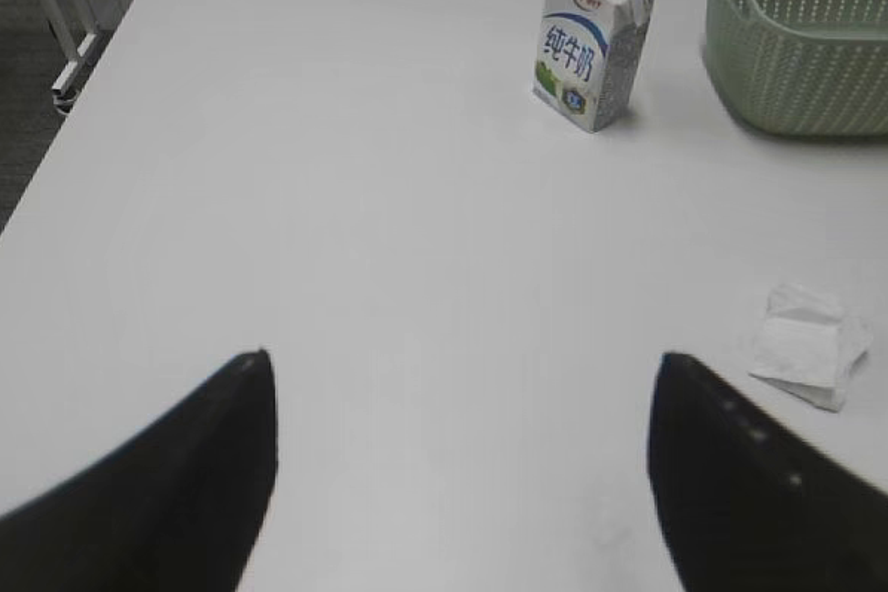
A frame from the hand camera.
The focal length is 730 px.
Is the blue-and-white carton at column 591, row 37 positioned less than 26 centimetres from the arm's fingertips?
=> no
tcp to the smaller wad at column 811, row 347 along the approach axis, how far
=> roughly 235 millimetres
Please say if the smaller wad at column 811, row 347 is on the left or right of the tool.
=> right
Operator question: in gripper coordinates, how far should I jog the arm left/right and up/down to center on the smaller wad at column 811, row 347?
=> right: 185 millimetres, down: 127 millimetres
